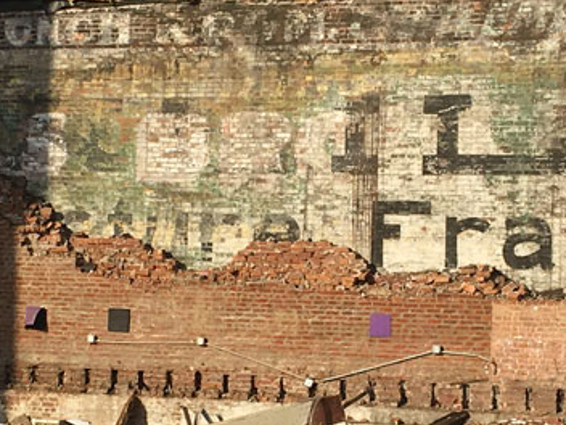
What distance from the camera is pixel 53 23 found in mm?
16836

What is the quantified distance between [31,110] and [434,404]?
583 centimetres

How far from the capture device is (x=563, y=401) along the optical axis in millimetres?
14783

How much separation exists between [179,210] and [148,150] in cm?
78

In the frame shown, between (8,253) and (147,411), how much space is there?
2490 mm

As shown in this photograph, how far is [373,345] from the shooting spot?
50.9 ft

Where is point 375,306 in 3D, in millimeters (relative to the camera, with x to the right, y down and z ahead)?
(1004, 1022, 15521)

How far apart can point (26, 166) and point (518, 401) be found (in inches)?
249

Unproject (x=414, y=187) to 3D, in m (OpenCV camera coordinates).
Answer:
(1.41, -0.27, 15.47)

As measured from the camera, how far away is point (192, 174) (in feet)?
53.4

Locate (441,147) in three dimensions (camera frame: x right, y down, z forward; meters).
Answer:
(1.70, -0.69, 15.41)

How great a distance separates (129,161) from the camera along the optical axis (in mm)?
16487

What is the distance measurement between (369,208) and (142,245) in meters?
2.70

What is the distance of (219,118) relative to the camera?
16.2m

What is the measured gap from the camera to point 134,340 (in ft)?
53.7

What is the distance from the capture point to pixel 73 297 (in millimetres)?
16565

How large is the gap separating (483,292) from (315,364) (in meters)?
2.04

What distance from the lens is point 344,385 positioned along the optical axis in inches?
614
